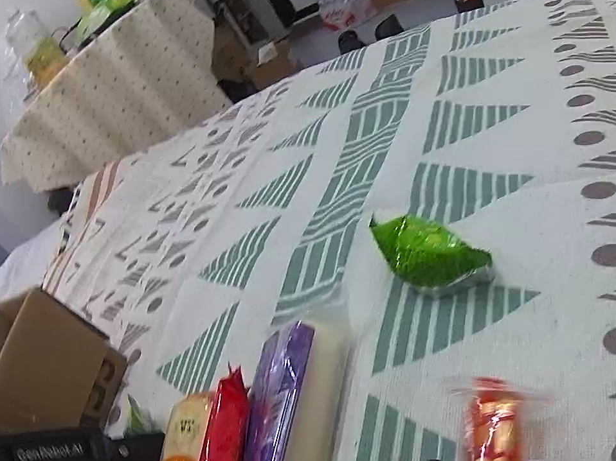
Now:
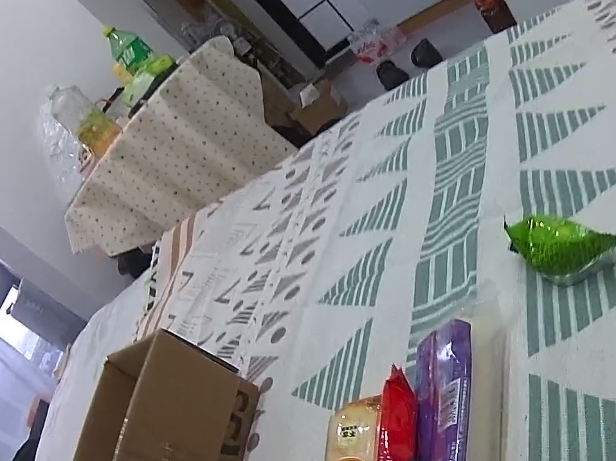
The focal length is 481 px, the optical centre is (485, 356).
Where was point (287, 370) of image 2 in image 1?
[155, 345]
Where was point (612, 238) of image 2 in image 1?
[486, 255]
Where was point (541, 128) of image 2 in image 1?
[455, 120]
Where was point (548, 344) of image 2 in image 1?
[396, 363]
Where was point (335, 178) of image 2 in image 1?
[249, 143]
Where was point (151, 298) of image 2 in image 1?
[64, 242]
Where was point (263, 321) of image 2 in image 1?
[146, 287]
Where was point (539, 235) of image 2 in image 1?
[408, 239]
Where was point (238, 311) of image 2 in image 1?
[131, 271]
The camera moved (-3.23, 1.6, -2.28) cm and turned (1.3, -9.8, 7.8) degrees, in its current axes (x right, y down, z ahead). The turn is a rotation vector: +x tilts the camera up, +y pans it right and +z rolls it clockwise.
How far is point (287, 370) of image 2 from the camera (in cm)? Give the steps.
Match in image 1: (155, 345)
Lens distortion: too large to triangulate
Estimated depth ~ 34.3 cm
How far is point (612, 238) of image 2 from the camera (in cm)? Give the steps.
Match in image 1: (486, 255)
Lens distortion: too large to triangulate
Estimated depth ~ 22.4 cm
